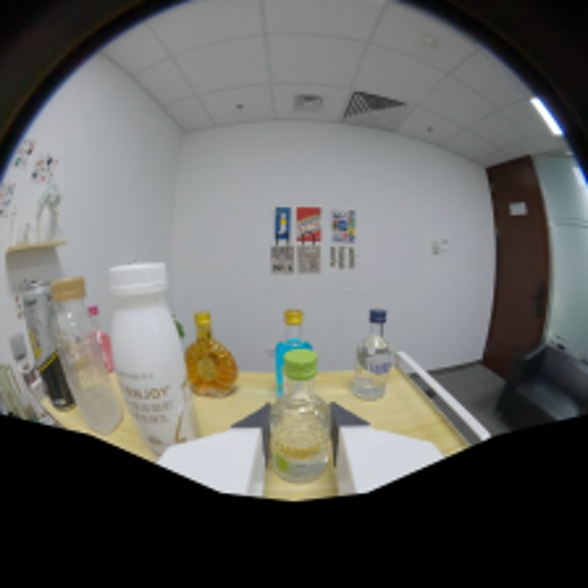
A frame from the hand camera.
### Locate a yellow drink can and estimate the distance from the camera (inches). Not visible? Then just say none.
none

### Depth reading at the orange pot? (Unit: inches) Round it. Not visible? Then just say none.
none

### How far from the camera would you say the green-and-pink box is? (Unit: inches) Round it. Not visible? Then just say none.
none

### Please determine how far apart point column 484, row 242 and the amber round bottle at column 211, row 360 are. (Unit: inches) Round it. Not visible? Then just say none.
115

### Is it point column 114, row 208 or the dark blue cap that's closer to the camera? Not visible? Then just say none.
dark blue cap

